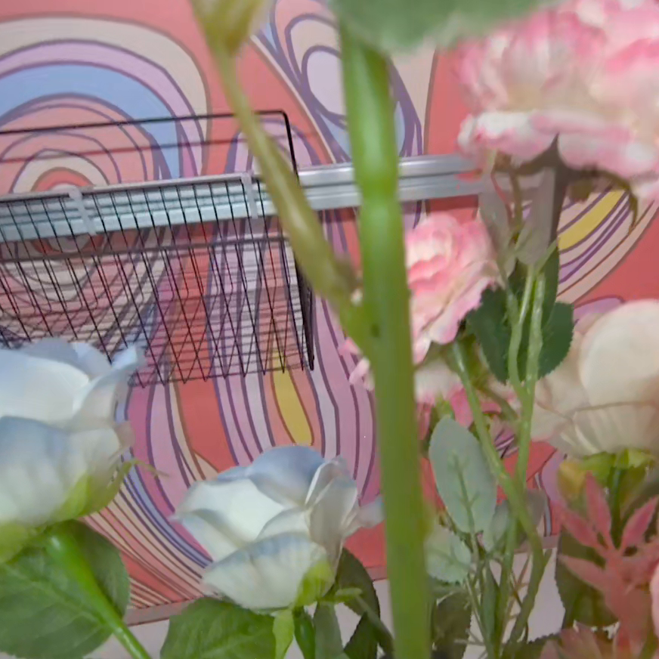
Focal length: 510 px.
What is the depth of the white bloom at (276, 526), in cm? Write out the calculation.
Real size ≈ 4.3 cm
Edge pixels: (229, 470), (311, 568)
Size in pixels = √((311 − 229)² + (568 − 470)²) = 128 px
Depth = focal length × real size / size in pixels = 510 × 4.3 / 128 = 17.1 cm
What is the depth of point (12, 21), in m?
0.387
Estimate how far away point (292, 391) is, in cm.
56.2
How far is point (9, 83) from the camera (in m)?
0.404
